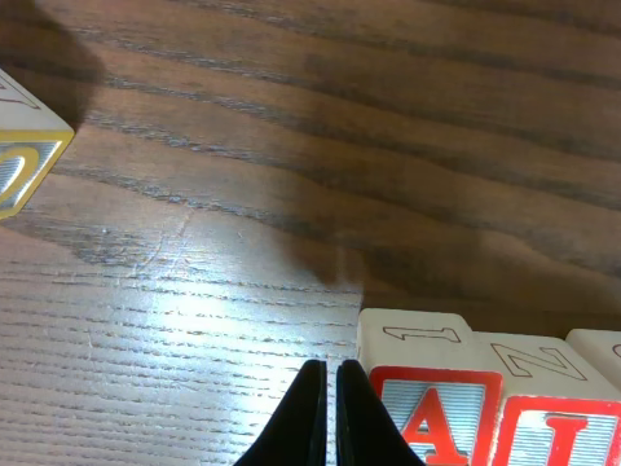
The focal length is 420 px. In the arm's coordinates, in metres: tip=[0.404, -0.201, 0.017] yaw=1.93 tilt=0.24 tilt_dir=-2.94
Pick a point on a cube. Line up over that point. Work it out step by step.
Cube: pixel (564, 409)
Going straight down, the gripper lands at: (320, 333)
Error right in the picture ≈ 0.052 m
Error up in the picture ≈ -0.003 m
Picture right, in the arm's axes = (cos(yaw), sin(yaw)) = (cos(1.93), sin(1.93)) = (-0.352, 0.936)
Picture up, in the arm's axes = (-sin(yaw), cos(yaw)) = (-0.936, -0.352)
Move = error right × picture right + error up × picture up = 0.052 × (-0.352, 0.936) + (-0.003) × (-0.936, -0.352) = (-0.015, 0.050) m
Goal = tip + move = (0.404, -0.201) + (-0.015, 0.050) = (0.389, -0.151) m
Distance to move = √((-0.015)² + 0.050²) = 0.052 m
Lined up already (within 0.02 m)? 0.052 ≥ 0.02, so no
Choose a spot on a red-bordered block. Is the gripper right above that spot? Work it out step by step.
Red-bordered block: pixel (426, 395)
Going straight down, the gripper lands at: (320, 333)
Error right in the picture ≈ 0.021 m
Error up in the picture ≈ 0.002 m
Picture right, in the arm's axes = (cos(yaw), sin(yaw)) = (cos(1.93), sin(1.93)) = (-0.352, 0.936)
Picture up, in the arm's axes = (-sin(yaw), cos(yaw)) = (-0.936, -0.352)
Move = error right × picture right + error up × picture up = 0.021 × (-0.352, 0.936) + 0.002 × (-0.936, -0.352) = (-0.009, 0.019) m
Goal = tip + move = (0.404, -0.201) + (-0.009, 0.019) = (0.395, -0.182) m
Distance to move = √((-0.009)² + 0.019²) = 0.021 m
Lined up (within 0.02 m)? 0.021 ≥ 0.02, so no
